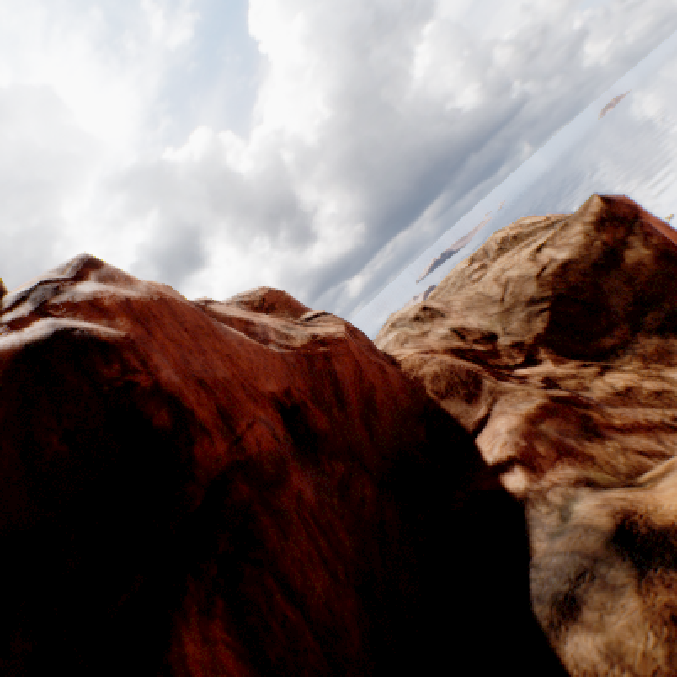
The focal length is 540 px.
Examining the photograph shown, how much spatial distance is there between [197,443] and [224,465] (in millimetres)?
472

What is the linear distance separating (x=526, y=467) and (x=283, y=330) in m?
4.82

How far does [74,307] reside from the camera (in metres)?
5.91

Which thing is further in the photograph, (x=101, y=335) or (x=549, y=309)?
(x=549, y=309)

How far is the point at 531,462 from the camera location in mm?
7413

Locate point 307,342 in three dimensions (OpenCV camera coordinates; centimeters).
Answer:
(-58, 8, 950)

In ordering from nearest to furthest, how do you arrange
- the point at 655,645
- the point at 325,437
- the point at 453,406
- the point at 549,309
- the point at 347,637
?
the point at 655,645 → the point at 347,637 → the point at 325,437 → the point at 453,406 → the point at 549,309

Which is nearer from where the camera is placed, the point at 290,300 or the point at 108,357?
the point at 108,357

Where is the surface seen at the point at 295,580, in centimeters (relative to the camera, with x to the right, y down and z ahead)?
(-43, 237, 526)

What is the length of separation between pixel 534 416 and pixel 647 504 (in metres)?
2.42

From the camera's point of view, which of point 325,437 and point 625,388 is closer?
point 325,437

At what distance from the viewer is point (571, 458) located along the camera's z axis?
7579 mm

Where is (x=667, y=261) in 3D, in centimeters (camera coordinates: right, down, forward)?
(647, -152, 1137)

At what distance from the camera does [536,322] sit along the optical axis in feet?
40.4

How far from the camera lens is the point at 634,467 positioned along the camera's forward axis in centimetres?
746

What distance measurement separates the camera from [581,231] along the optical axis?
512 inches

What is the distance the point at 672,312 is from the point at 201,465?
950 centimetres

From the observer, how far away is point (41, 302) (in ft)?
19.6

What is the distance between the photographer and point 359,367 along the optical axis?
9034mm

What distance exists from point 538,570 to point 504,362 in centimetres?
645

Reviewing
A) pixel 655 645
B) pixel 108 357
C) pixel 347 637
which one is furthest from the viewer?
pixel 347 637

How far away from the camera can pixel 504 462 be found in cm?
746

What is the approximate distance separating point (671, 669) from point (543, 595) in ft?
4.31
